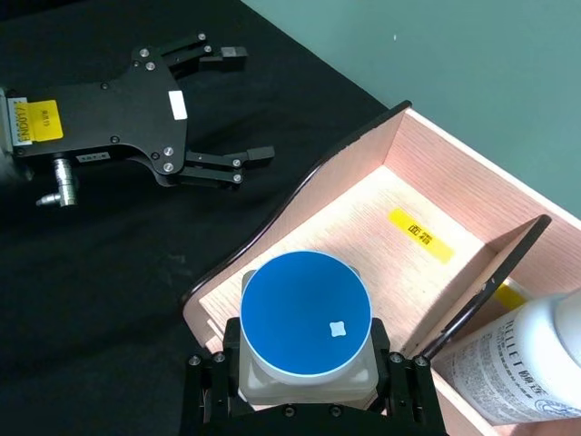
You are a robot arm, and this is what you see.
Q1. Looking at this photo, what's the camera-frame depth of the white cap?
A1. 5.0 inches

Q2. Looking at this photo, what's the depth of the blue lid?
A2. 5.0 inches

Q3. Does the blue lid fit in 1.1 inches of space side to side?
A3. no

